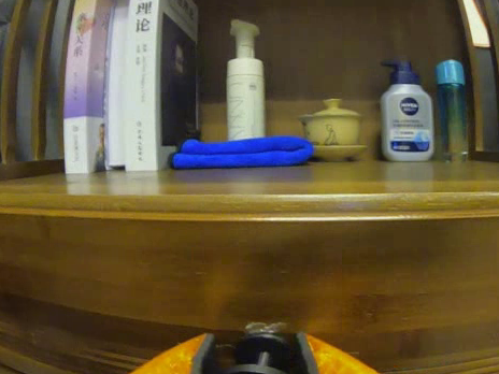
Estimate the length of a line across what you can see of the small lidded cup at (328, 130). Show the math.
Real size ≈ 6.7 cm
Opposite edges: (304, 134), (361, 127)
Size in the image = √((361 - 304)² + (134 - 127)²) = 57 px
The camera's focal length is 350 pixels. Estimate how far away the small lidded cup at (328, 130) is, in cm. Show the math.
Distance from the camera = focal length · real size / size in the image = 350 · 6.7 / 57 = 41.1 cm
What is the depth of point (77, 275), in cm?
15.7
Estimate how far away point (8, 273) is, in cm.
16.5
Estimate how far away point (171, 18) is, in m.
0.335
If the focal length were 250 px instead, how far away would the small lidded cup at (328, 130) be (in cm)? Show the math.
Distance from the camera = focal length · real size / size in the image = 250 · 6.7 / 57 = 29.4 cm
